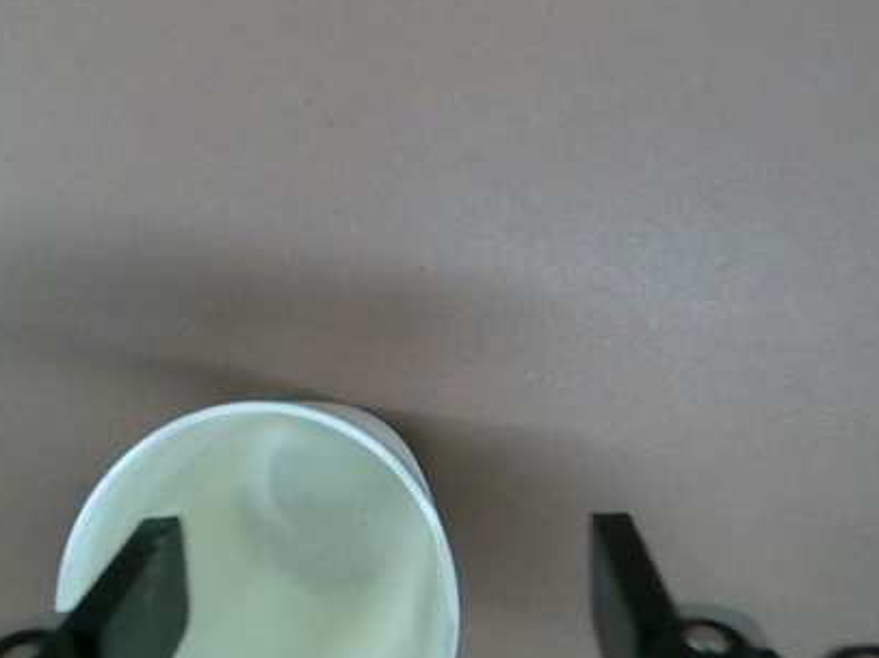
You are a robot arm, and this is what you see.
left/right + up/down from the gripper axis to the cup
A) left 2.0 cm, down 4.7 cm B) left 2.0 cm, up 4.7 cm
A
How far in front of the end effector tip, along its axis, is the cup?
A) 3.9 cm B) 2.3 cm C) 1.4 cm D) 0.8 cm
A
